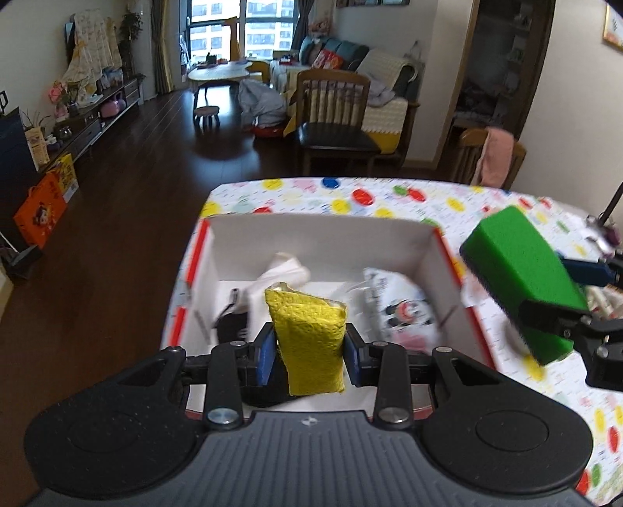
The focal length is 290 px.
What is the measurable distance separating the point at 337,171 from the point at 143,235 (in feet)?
4.30

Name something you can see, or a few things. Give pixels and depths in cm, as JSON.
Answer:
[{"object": "red-and-white box", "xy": [428, 250], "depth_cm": 35.0}, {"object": "printed packet", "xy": [405, 312], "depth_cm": 32.5}, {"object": "white cloth", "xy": [286, 269], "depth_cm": 34.1}, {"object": "green sponge", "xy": [518, 273], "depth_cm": 14.8}]

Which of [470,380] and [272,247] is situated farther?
[272,247]

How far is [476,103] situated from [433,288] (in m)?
3.58

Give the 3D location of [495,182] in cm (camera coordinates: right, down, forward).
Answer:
(83.8, -34.7, 108.0)

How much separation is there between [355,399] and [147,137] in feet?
9.94

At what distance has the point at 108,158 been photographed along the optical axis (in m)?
2.09

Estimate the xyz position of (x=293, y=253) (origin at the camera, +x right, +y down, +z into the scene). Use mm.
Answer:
(-19, -9, 357)

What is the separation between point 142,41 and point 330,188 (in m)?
4.37

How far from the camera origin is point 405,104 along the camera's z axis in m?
1.70

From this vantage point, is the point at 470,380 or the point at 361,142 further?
the point at 361,142

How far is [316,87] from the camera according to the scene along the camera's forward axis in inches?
59.98

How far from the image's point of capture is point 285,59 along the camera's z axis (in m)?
3.35

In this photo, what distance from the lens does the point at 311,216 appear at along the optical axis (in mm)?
323

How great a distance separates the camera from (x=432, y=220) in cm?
52.1

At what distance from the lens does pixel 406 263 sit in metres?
0.38

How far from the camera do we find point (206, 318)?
0.972ft

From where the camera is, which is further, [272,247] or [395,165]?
[395,165]
